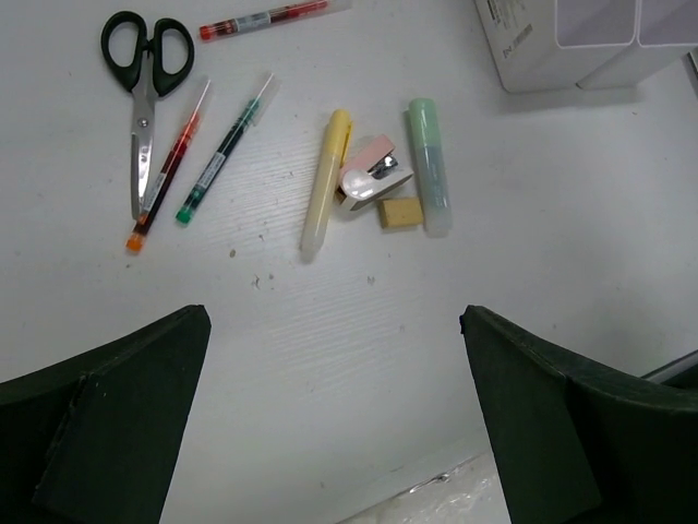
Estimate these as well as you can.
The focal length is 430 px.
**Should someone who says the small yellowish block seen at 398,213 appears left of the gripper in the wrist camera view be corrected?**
Yes.

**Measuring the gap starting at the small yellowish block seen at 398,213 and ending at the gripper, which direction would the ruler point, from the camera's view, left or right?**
Left.

